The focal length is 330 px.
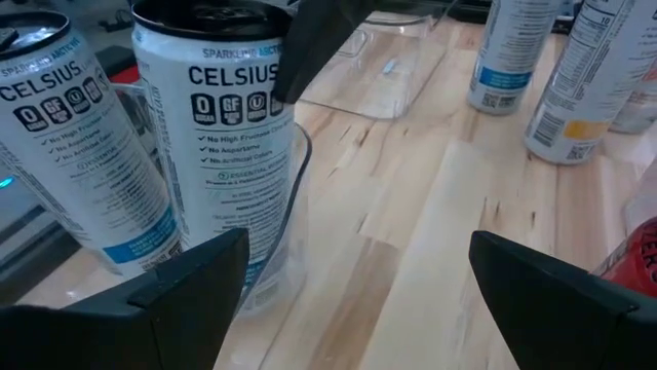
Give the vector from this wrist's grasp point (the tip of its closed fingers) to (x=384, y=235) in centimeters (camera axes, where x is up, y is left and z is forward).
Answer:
(-1.8, -3.0, 14.6)

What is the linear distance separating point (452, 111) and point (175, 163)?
1.042 feet

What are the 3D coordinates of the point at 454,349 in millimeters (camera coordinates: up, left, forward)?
(-96, -73, 196)

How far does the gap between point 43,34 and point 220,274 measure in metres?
0.12

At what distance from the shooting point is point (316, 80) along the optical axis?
0.42 m

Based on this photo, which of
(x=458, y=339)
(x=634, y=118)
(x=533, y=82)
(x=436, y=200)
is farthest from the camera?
(x=533, y=82)

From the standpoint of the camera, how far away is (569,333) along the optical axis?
0.224 ft

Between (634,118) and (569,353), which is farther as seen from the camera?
(634,118)

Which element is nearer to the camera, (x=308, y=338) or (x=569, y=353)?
(x=569, y=353)

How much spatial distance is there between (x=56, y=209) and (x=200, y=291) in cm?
13.4

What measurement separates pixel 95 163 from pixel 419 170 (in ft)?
0.80

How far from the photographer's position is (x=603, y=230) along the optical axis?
25.1cm

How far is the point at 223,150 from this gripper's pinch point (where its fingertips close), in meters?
0.06

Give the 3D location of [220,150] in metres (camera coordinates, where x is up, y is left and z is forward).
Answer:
(0.014, 0.041, 0.123)

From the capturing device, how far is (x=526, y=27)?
0.966 ft

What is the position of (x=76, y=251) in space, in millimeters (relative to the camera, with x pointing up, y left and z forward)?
(-48, 195, 251)

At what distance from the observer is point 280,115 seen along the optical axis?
0.416 feet

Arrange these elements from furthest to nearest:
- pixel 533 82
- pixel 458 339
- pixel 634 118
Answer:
pixel 533 82, pixel 634 118, pixel 458 339

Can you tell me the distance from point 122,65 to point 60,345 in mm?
2021

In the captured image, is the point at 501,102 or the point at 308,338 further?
the point at 501,102

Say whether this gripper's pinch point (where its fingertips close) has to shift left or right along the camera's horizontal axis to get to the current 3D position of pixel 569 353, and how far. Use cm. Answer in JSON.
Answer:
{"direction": "right", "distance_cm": 3.9}

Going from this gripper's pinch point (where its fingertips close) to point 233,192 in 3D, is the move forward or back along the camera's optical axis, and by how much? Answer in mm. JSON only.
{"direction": "forward", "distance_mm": 29}

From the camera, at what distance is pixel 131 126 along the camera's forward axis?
16.9 cm

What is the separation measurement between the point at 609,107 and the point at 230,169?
0.29m

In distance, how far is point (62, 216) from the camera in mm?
163

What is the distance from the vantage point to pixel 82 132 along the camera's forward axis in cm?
14.2

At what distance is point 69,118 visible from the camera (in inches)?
5.37
